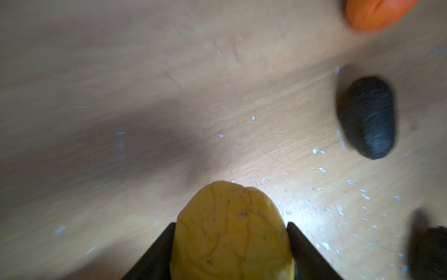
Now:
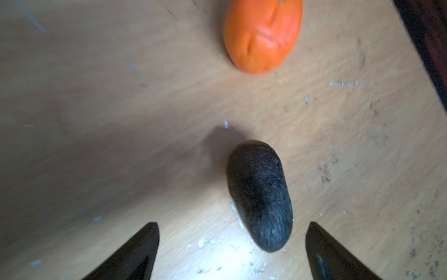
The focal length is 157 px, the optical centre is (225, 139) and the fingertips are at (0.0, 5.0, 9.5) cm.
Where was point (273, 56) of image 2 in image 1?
[396, 13]
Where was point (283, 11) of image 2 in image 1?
out of view
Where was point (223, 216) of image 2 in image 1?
[331, 136]
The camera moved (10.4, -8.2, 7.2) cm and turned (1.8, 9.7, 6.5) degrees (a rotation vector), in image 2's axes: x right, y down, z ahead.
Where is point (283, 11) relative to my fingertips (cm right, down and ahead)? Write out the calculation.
In image 1: out of view, so can't triangulate
Depth by eye ≈ 11.6 cm
Right of the camera ≈ 4.3 cm
Down from the camera ≈ -8.9 cm
From the fingertips = (right, down, depth) - fingertips = (4.3, -8.9, 11.6) - (0.0, 5.0, 9.5) = (4.3, -13.9, 2.1) cm
Between the fingers? no
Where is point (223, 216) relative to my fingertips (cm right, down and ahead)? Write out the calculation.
In image 1: (331, 136)
Lens distortion: small
Without the rotation = (331, 136) rotated by (-1.8, -9.7, -6.5) degrees = (295, 132)
Parallax in y = 132 - 216 = -84 px
Pixels from centre = 132 - 139 = -7 px
Depth = (focal length × move down - pixels from centre × move ahead) / parallax = (157 × (-8.2) - (-7) × 7.2) / (-84) = (-1287.4 - (-50.4)) / (-84) = -1237 / (-84) = 14.7 cm
Right of the camera ≈ -0.2 cm
Down from the camera ≈ 6.8 cm
From the fingertips = (right, down, depth) - fingertips = (-0.2, 6.8, 14.7) - (0.0, 5.0, 9.5) = (-0.2, 1.8, 5.2) cm
Between the fingers? no
